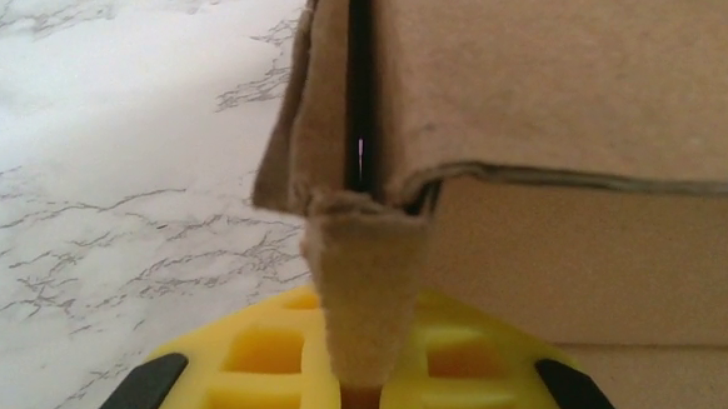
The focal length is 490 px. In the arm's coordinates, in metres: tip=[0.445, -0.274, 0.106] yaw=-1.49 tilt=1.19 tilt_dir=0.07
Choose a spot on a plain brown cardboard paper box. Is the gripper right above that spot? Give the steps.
Plain brown cardboard paper box: at (518, 124)
Where the gripper would land: (355, 407)
Offset right in the image ~ 0.014 m
Offset up in the image ~ -0.006 m (measured parallel to the ground, though from here the point appears above the landing spot)
Image right, in the arm's axes = (cos(yaw), sin(yaw)) = (cos(-1.49), sin(-1.49)) = (0.081, -0.997)
Image up, in the arm's axes = (-sin(yaw), cos(yaw)) = (0.997, 0.081)
Move = offset right * image right + offset up * image up = 0.014 * (0.081, -0.997) + (-0.006) * (0.997, 0.081) = (-0.005, -0.014) m
Goal = tip + move = (0.445, -0.274) + (-0.005, -0.014) = (0.440, -0.288) m
Distance to move = sqrt((-0.005)**2 + (-0.014)**2) = 0.015 m
Lined up (within 0.02 m)? 0.015 < 0.02, so yes
